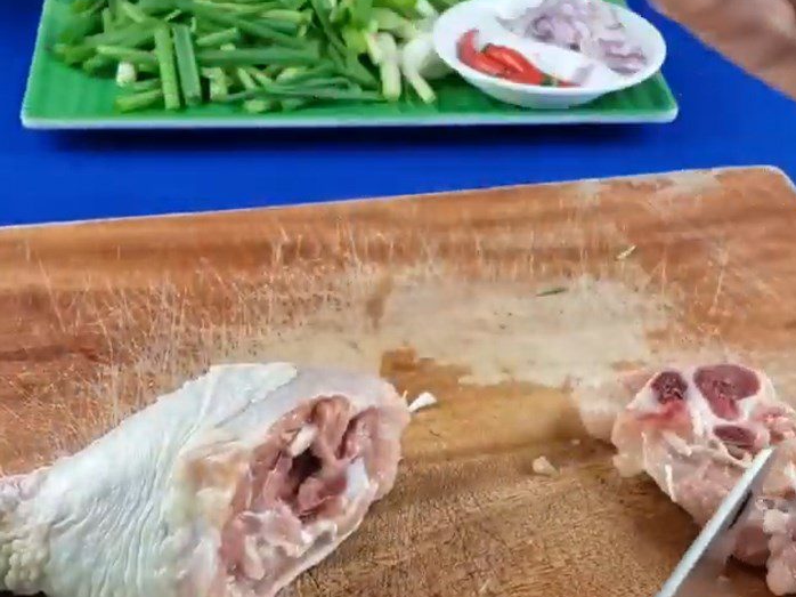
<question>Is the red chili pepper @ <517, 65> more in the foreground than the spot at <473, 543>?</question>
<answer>No</answer>
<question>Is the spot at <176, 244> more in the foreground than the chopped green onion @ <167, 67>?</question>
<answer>Yes</answer>
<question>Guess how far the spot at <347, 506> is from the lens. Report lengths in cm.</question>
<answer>Looks like 59.9 cm.</answer>
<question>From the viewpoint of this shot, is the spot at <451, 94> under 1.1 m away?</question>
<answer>Yes</answer>
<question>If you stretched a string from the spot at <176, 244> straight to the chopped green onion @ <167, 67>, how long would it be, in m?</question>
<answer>I get 0.147 m.</answer>
